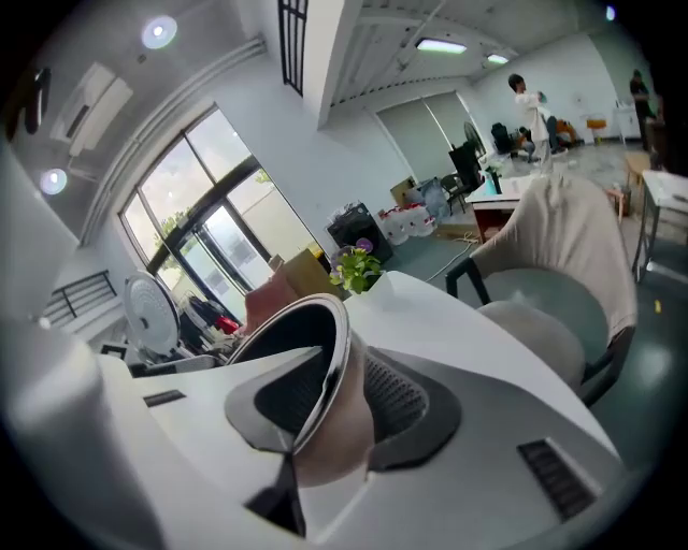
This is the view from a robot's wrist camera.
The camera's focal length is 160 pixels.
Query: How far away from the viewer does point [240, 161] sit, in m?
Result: 2.412 m.
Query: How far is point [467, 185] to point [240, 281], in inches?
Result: 195.2 in.
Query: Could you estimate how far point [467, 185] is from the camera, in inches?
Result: 101.8 in.
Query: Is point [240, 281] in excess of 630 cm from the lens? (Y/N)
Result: N.
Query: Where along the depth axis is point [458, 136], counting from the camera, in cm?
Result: 290.9 cm.
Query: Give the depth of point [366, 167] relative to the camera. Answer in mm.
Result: 2663 mm.
